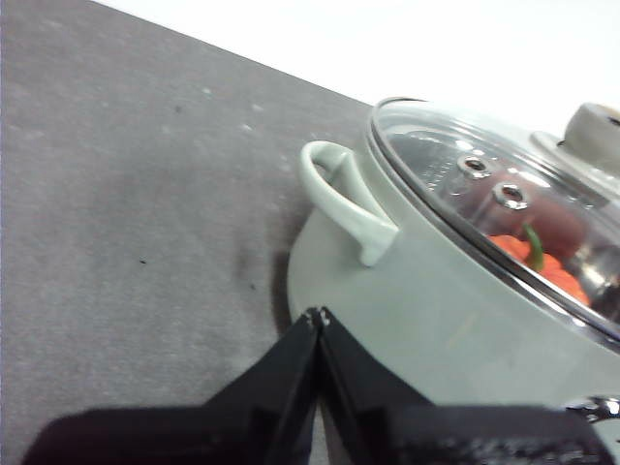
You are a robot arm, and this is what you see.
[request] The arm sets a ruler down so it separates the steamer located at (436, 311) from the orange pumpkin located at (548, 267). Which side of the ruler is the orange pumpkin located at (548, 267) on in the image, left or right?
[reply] Right.
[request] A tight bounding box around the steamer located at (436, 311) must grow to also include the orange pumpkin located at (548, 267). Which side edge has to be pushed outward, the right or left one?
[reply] Right.
